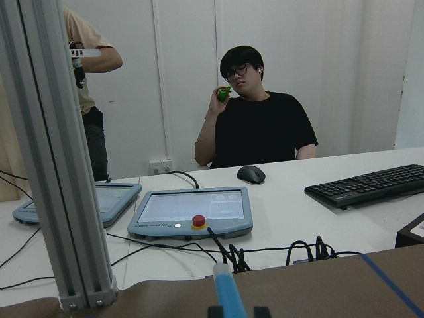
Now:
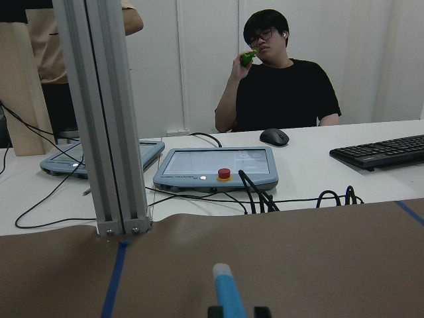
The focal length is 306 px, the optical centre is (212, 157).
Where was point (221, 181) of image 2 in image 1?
[195, 229]
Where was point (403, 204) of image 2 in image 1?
[369, 258]
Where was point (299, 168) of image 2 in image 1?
[275, 209]
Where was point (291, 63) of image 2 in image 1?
[267, 95]
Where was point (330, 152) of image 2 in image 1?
[305, 189]
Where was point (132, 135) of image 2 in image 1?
[93, 212]
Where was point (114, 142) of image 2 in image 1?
[75, 219]
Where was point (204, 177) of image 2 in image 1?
[179, 225]
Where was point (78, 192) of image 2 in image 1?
hidden
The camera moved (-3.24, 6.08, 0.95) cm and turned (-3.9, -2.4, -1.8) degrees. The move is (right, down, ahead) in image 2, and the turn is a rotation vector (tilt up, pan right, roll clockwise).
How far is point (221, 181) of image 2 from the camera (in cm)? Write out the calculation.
Match in image 1: (195, 229)
Lens distortion: small
Without the rotation = (195, 229) rotated by (3.9, 2.4, 1.8) degrees = (206, 207)
Disparity in y = 207 − 181 = 26 px
Pixels from centre = 207 − 157 = 50 px
Depth = (focal length × move down − pixels from centre × move ahead) ÷ disparity = (306 × 6.08 − 50 × 0.95) ÷ 26 = (1860.48 − 47.5) ÷ 26 = 1812.98 ÷ 26 = 69.7 cm
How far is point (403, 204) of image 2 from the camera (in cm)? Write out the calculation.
Match in image 1: (369, 258)
Lens distortion: small
Without the rotation = (369, 258) rotated by (3.9, 2.4, 1.8) degrees = (379, 242)
Disparity in y = 242 − 204 = 38 px
Pixels from centre = 242 − 157 = 85 px
Depth = (focal length × move down − pixels from centre × move ahead) ÷ disparity = (306 × 6.08 − 85 × 0.95) ÷ 38 = (1860.48 − 80.75) ÷ 38 = 1779.73 ÷ 38 = 46.8 cm
